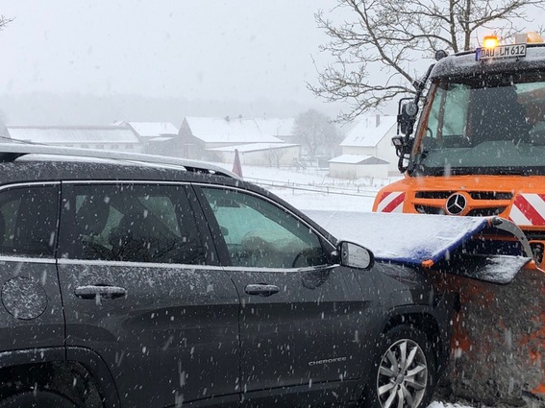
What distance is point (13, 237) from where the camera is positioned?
361cm

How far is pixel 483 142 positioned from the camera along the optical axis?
24.9ft

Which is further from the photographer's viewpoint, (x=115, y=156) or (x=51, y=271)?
(x=115, y=156)

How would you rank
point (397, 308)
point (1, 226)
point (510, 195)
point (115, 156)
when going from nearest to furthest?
point (1, 226) < point (115, 156) < point (397, 308) < point (510, 195)

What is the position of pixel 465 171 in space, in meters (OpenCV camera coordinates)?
(1.75, -0.29, 7.53)

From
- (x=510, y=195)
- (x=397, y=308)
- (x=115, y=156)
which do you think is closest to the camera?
(x=115, y=156)

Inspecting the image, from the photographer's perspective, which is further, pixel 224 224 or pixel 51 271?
pixel 224 224

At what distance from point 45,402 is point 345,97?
16572mm

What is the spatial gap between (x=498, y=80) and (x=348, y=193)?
143 feet

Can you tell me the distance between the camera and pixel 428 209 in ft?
24.6

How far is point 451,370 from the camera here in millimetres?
6358

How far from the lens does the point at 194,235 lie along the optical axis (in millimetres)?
4335

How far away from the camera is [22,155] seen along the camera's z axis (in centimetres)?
380

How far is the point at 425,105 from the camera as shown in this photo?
318 inches

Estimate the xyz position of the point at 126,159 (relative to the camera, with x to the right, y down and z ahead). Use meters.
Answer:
(-0.73, -0.22, 4.25)

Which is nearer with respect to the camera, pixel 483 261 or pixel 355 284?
pixel 355 284

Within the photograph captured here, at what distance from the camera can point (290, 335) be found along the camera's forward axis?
460 cm

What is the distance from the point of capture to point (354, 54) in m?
19.4

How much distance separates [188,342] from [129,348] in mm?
359

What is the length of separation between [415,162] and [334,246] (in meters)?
3.07

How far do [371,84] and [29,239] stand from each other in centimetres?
1651

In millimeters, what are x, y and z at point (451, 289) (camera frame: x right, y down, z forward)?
(1338, 640, 6208)

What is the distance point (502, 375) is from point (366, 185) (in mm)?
54559
